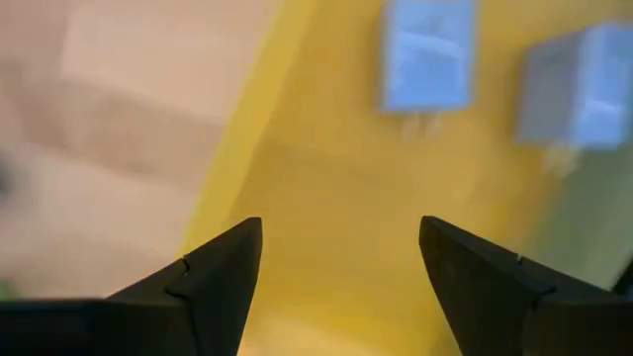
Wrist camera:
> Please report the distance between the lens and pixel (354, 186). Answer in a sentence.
It's 20.1 centimetres away.
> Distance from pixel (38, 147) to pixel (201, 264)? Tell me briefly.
About 19.3 centimetres, straight-line.
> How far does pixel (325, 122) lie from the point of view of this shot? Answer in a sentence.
That's 19.3 centimetres.
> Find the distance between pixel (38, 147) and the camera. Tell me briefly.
Approximately 19.3 centimetres.
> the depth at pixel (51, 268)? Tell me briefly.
20.8 centimetres.
